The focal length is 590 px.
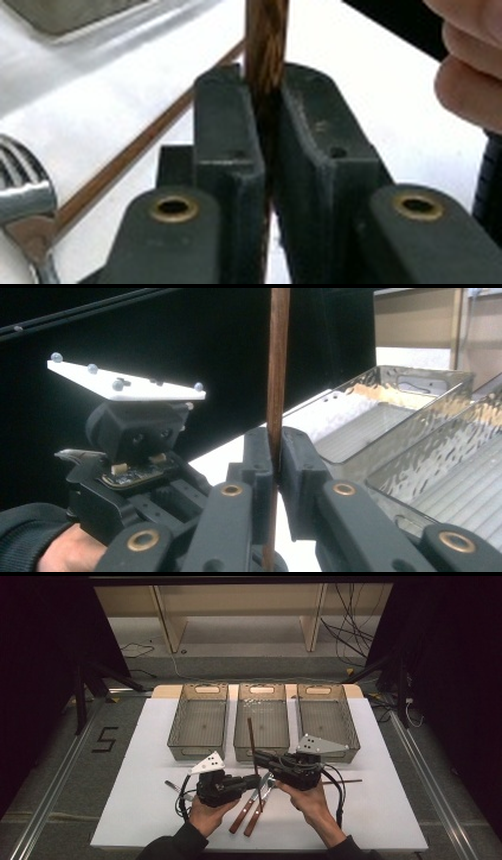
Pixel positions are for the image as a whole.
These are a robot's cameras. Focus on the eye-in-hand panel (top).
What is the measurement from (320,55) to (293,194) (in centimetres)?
33.6

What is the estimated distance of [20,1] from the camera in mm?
294

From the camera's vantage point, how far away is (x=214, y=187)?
79 millimetres

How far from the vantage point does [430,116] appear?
0.42 metres

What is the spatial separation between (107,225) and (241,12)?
8.47 inches

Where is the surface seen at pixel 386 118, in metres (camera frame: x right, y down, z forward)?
(0.088, -0.016, 0.397)

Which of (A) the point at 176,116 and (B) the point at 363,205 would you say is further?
(A) the point at 176,116

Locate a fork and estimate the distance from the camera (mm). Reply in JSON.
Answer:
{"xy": [17, 200], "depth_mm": 214}

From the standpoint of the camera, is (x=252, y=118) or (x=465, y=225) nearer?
(x=465, y=225)

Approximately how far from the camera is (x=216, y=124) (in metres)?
0.09

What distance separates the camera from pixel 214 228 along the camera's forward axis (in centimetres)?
6.8

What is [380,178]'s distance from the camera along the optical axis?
8.0cm

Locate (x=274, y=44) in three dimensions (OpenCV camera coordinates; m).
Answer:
(0.004, -0.016, 0.095)

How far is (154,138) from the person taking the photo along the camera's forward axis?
288 mm

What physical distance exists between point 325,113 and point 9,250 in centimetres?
15.7

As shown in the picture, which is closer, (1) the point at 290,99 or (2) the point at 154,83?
(1) the point at 290,99

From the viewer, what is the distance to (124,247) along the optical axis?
64 mm

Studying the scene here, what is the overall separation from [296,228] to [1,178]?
0.535 feet
